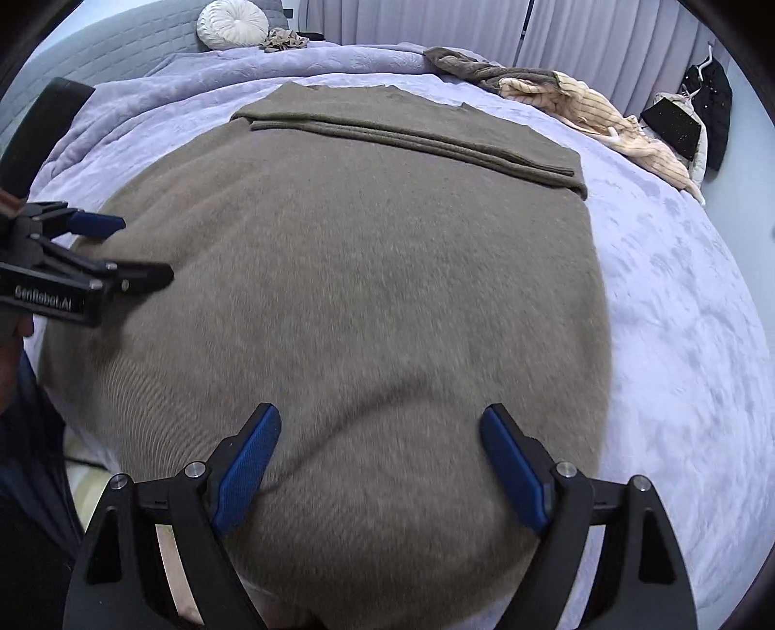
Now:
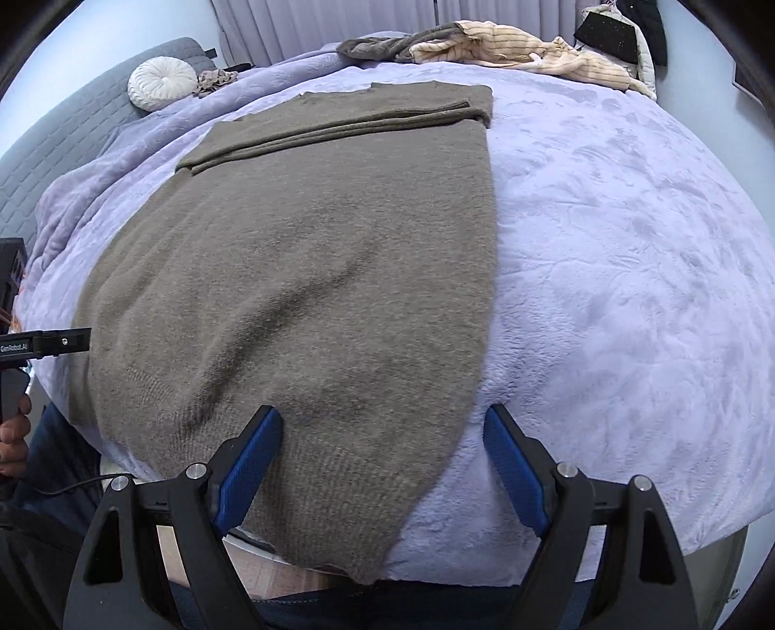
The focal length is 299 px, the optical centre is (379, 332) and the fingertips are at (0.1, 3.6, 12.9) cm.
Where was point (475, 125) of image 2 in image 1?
[579, 201]
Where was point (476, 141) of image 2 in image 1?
[585, 224]
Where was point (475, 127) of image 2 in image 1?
[581, 205]
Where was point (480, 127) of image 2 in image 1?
[583, 204]
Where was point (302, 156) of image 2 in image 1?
[400, 162]
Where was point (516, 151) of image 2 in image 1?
[610, 246]
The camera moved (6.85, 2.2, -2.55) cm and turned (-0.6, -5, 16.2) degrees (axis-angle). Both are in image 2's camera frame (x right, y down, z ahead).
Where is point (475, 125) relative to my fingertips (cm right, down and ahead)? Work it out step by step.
Same point in image 1: (579, 201)
Lens distortion: too large to triangulate
Estimated depth ≈ 21.2 cm
Right of the camera ≈ 8.7 cm
Down from the camera ≈ -18.6 cm
Offset = (right, down, depth) - fingertips = (8.7, -18.6, 21.2) - (0.1, 3.6, 12.9) = (8.6, -22.2, 8.3) cm
Between the fingers? no
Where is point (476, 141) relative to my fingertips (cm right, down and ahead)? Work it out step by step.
Same point in image 1: (585, 224)
Lens distortion: too large to triangulate
Estimated depth ≈ 19.5 cm
Right of the camera ≈ 7.8 cm
Down from the camera ≈ -15.3 cm
Offset = (right, down, depth) - fingertips = (7.8, -15.3, 19.5) - (0.1, 3.6, 12.9) = (7.7, -18.9, 6.6) cm
Between the fingers? no
